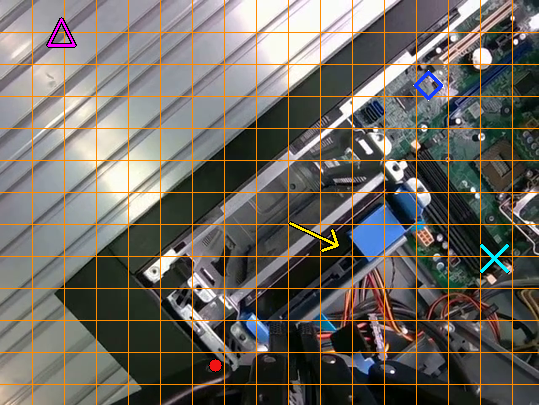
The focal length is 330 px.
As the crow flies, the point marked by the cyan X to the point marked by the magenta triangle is 47 cm.
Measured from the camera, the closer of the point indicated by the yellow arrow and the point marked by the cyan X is the point indicated by the yellow arrow.
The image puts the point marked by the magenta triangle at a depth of 31 cm.
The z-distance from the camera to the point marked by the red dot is 10 cm.
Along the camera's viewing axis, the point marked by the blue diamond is 31 cm out.
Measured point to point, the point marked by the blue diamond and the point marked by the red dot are 32 cm apart.
